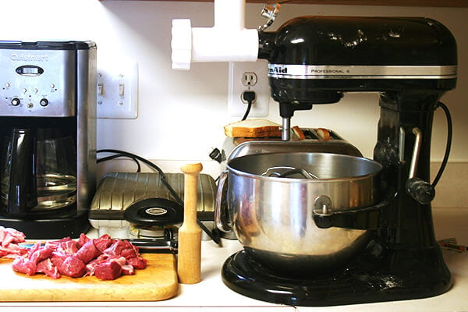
Taking depth into account, the stainless steel mixing bowl at column 293, row 207 and the wooden pestle at column 189, row 230 are 0.6 feet apart.
The depth at the black power cord at column 163, row 182 is 6.2 feet.
The distance from the camera to the wooden pestle comes out to 5.2 feet.
